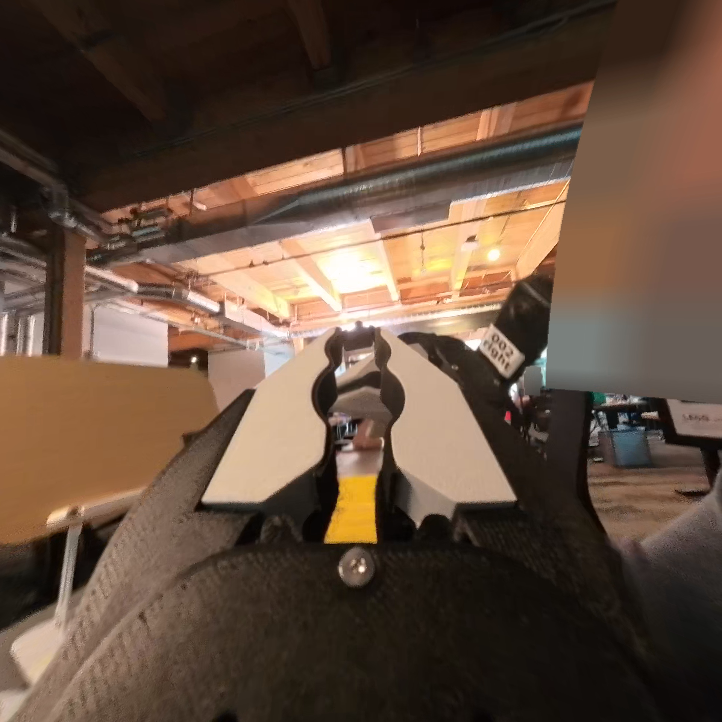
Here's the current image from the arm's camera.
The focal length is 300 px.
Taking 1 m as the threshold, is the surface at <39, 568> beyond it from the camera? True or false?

true

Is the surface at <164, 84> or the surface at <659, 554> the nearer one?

the surface at <659, 554>

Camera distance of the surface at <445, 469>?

approx. 0.07 m

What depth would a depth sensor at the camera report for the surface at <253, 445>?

approx. 0.08 m

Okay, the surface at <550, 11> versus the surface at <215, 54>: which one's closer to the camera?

the surface at <550, 11>

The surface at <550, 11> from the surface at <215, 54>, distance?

approx. 2.15 m

